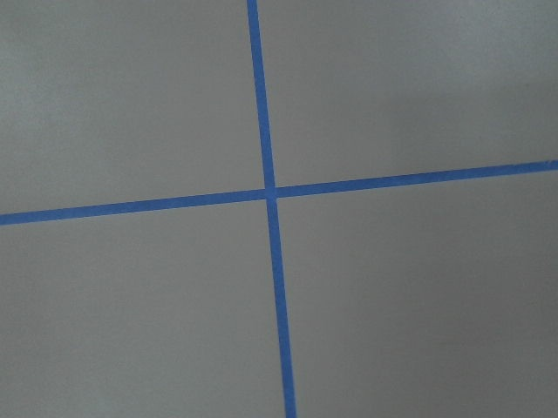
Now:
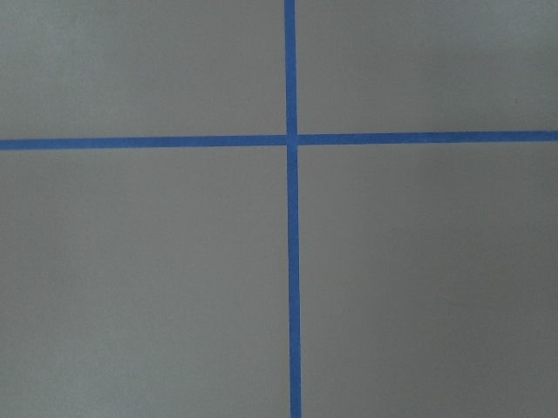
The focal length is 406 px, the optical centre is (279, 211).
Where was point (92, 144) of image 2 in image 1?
[73, 214]
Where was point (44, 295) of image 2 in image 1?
[30, 371]
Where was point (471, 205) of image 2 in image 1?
[450, 242]
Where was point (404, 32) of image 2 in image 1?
[368, 83]
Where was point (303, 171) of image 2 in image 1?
[284, 223]
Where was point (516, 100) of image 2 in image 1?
[481, 138]
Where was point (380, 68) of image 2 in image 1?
[349, 118]
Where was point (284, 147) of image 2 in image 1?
[263, 201]
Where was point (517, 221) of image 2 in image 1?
[496, 254]
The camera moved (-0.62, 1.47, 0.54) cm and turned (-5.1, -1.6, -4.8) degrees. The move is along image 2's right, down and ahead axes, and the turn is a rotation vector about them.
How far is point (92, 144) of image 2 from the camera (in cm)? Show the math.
Match in image 1: (73, 214)
Lens distortion: small
With the camera's turn undone = (73, 214) rotated by (5.1, 1.6, 4.8) degrees = (88, 161)
Parallax in y = 161 − 144 = 17 px
Pixels from centre = 161 − 211 = -50 px
Depth = (focal length × move down − pixels from centre × move ahead) ÷ parallax = (406 × 1.47 − (-50) × 0.54) ÷ 17 = (596.82 − (-27)) ÷ 17 = 623.82 ÷ 17 = 36.7 cm
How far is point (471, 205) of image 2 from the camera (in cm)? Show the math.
Match in image 1: (450, 242)
Lens distortion: small
With the camera's turn undone = (450, 242) rotated by (5.1, 1.6, 4.8) degrees = (461, 221)
Parallax in y = 221 − 205 = 16 px
Pixels from centre = 221 − 211 = 10 px
Depth = (focal length × move down − pixels from centre × move ahead) ÷ parallax = (406 × 1.47 − 10 × 0.54) ÷ 16 = (596.82 − 5.4) ÷ 16 = 591.42 ÷ 16 = 37.0 cm
